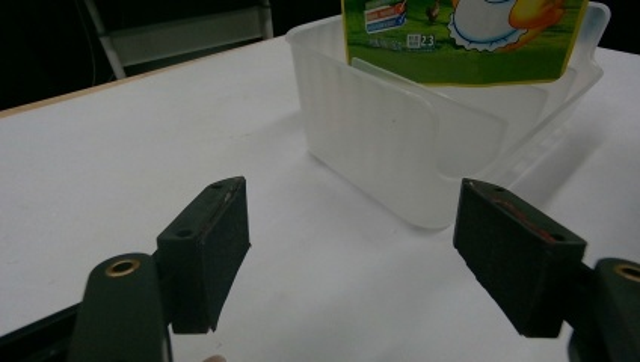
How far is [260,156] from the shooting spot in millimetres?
266

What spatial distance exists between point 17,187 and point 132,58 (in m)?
1.47

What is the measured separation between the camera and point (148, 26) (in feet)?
4.72

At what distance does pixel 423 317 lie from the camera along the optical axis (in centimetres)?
16.6

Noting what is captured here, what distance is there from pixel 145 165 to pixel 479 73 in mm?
253

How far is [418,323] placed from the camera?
6.45 inches

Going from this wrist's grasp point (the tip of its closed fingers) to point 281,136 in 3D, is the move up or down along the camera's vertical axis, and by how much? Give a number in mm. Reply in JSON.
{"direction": "up", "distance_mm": 47}

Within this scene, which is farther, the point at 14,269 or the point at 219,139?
the point at 219,139

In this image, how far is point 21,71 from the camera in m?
1.20

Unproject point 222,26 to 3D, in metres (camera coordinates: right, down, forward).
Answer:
(-0.484, -0.769, 1.616)

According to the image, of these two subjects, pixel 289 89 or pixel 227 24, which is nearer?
pixel 289 89

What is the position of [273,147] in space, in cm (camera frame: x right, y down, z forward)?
(-3.9, -2.9, 27.6)

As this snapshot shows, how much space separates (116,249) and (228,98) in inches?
7.59

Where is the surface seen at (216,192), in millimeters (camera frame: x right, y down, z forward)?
(-29, 3, 90)

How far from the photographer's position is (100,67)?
4.858 feet

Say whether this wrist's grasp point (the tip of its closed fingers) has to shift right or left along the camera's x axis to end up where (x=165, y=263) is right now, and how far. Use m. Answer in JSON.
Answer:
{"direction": "left", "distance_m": 0.042}

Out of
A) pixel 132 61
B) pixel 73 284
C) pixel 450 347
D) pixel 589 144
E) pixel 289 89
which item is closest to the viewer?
pixel 450 347

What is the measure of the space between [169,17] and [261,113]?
5.262 ft

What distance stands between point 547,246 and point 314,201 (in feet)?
0.56

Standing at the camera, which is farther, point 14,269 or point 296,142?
point 296,142

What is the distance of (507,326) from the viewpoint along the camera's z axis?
6.40 inches

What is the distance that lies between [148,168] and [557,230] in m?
0.26

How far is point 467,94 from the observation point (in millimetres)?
239

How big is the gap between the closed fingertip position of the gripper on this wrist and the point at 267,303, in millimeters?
90

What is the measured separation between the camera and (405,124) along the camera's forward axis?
0.558ft

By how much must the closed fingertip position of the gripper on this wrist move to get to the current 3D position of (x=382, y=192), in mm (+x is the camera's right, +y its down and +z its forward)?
(31, 0, 101)

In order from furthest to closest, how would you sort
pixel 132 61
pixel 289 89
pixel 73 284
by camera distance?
1. pixel 132 61
2. pixel 289 89
3. pixel 73 284
